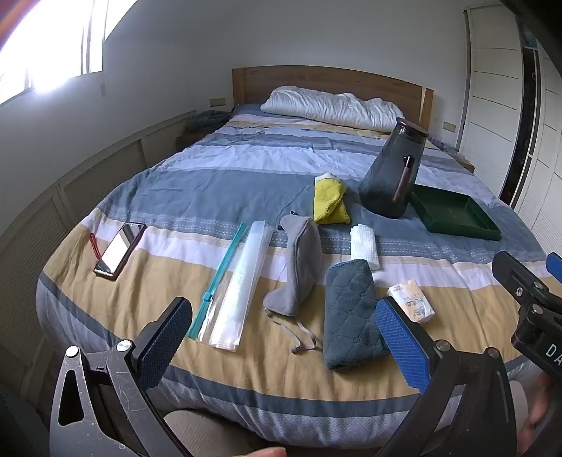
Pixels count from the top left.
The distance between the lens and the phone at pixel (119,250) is 37.6 cm.
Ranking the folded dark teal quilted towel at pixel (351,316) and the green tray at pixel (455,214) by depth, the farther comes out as the green tray.
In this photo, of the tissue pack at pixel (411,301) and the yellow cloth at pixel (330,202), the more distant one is the yellow cloth.
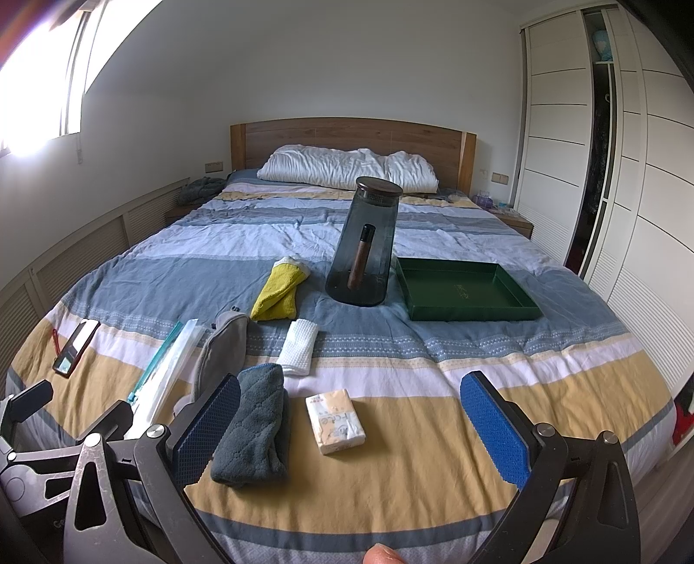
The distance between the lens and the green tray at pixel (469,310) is 48.8 cm.
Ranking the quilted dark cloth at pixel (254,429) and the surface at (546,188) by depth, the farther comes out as the surface at (546,188).
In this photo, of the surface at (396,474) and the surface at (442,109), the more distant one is the surface at (442,109).
